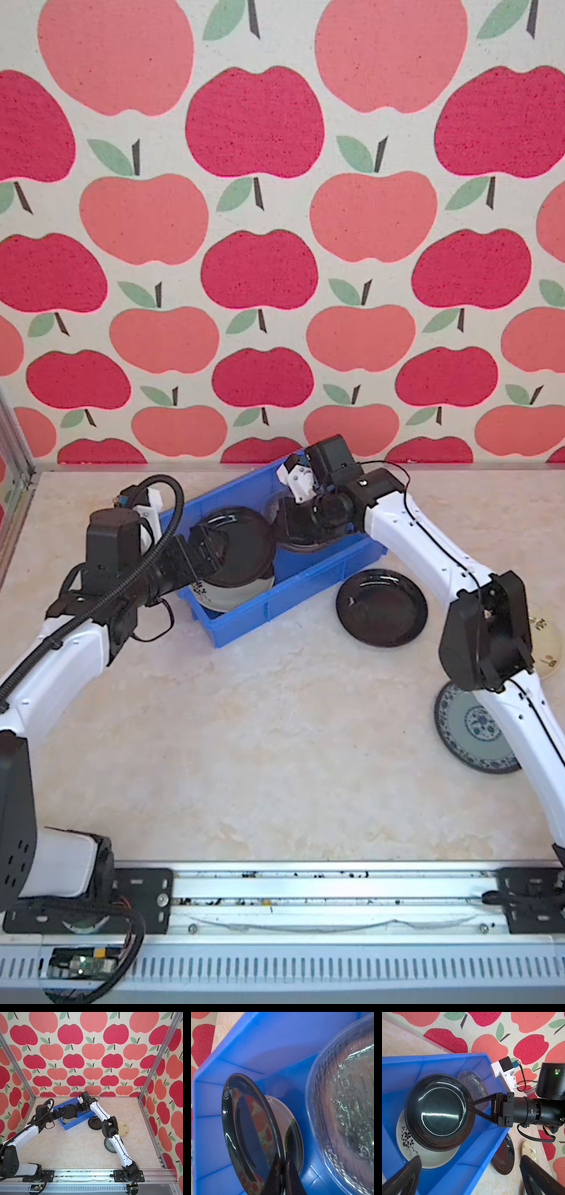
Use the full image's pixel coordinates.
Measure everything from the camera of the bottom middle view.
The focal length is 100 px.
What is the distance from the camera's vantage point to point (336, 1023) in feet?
0.31

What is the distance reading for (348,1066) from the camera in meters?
0.10

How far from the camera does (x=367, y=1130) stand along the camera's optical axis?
97 mm

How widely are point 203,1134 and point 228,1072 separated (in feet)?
0.37

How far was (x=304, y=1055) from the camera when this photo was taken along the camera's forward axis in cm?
14.4

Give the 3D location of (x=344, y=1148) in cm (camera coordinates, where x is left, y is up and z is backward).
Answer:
(-6.1, -4.1, -10.3)

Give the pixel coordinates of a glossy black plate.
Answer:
(248, 1130)

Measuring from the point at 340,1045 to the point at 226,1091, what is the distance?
151 mm

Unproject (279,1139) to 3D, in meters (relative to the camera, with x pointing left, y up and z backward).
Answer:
(0.002, -0.027, -0.083)

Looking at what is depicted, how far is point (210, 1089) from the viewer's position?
0.661 ft

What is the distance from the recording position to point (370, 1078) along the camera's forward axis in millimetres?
94

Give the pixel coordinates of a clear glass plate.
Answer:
(372, 1107)

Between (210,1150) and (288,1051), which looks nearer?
(288,1051)

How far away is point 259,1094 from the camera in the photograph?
95mm

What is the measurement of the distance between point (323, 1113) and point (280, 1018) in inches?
3.70

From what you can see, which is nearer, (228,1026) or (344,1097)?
(344,1097)

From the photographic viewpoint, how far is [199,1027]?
392 millimetres

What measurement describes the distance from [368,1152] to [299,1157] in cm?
7.4

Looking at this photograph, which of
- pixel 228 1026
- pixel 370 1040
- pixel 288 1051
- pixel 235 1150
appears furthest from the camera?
pixel 228 1026
